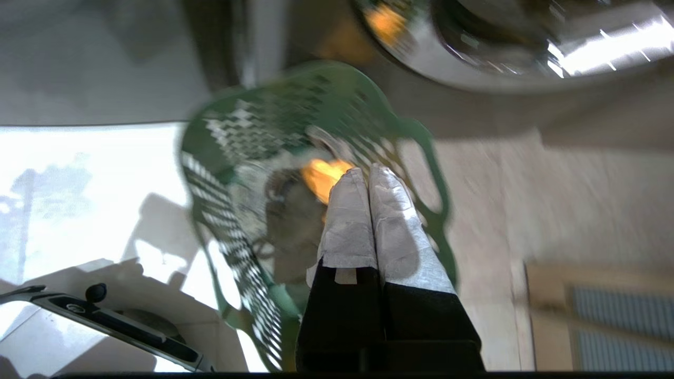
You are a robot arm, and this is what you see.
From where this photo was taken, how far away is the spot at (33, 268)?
61.1 centimeters
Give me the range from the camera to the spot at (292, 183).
69.2 centimeters
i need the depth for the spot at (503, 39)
39.6 centimeters
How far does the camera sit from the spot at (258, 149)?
62.9 centimeters
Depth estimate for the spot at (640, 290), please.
58.6 centimeters
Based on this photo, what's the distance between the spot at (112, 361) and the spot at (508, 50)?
61.3 centimeters
